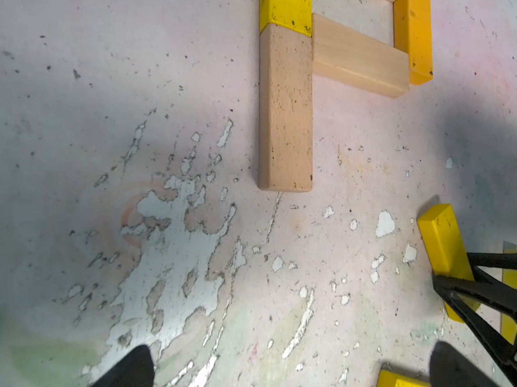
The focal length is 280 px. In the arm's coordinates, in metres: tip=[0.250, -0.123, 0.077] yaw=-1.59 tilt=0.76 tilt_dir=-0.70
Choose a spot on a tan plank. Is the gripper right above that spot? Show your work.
Tan plank: pixel (284, 89)
Spot straight below the gripper: (228, 299)
Gap right in the image ~ 0.026 m
Gap up in the image ~ 0.109 m
Image right, in the arm's axes = (cos(yaw), sin(yaw)) = (cos(-1.59), sin(-1.59)) = (-0.019, -1.000)
Image up, in the arm's axes = (-sin(yaw), cos(yaw)) = (1.000, -0.019)
Move = gap right * image right + gap up * image up = 0.026 * (-0.019, -1.000) + 0.109 * (1.000, -0.019) = (0.109, -0.028) m
New position = tip + move = (0.250, -0.123) + (0.109, -0.028) = (0.359, -0.151) m
Length of the move = sqrt(0.109**2 + (-0.028)**2) = 0.113 m
Lined up (within 0.02 m)? 0.113 >= 0.02, so no
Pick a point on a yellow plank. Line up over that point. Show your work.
Yellow plank: pixel (439, 227)
Spot straight below the gripper: (228, 299)
Gap right in the image ~ 0.163 m
Gap up in the image ~ 0.032 m
Image right, in the arm's axes = (cos(yaw), sin(yaw)) = (cos(-1.59), sin(-1.59)) = (-0.019, -1.000)
Image up, in the arm's axes = (-sin(yaw), cos(yaw)) = (1.000, -0.019)
Move = gap right * image right + gap up * image up = 0.163 * (-0.019, -1.000) + 0.032 * (1.000, -0.019) = (0.029, -0.164) m
New position = tip + move = (0.250, -0.123) + (0.029, -0.164) = (0.279, -0.287) m
Length of the move = sqrt(0.029**2 + (-0.164)**2) = 0.167 m
Lined up before the move (within 0.02 m)? 0.167 >= 0.02, so no
